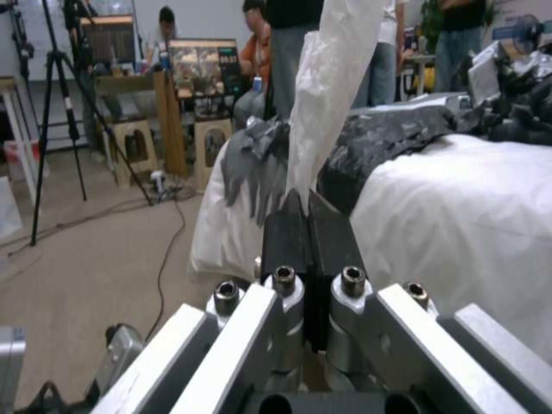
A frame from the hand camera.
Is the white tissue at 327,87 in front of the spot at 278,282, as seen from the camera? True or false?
false

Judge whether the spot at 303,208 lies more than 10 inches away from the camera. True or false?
false

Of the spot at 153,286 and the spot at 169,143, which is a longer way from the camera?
The spot at 169,143 is the more distant one.

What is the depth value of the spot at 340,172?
Around 17.4 inches.

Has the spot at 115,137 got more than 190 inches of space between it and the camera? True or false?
false

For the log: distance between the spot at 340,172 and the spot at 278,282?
14.6 inches or so.

